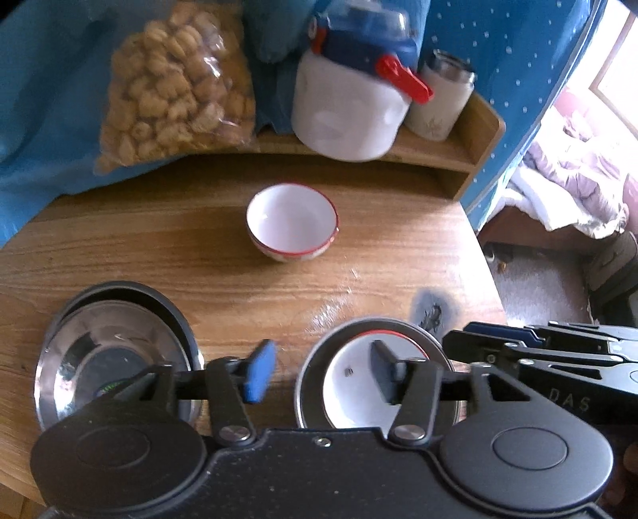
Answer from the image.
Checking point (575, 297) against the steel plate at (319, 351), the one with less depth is the steel plate at (319, 351).
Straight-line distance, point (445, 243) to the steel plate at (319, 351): 22.6 cm.
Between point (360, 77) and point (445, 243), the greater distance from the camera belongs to point (445, 243).
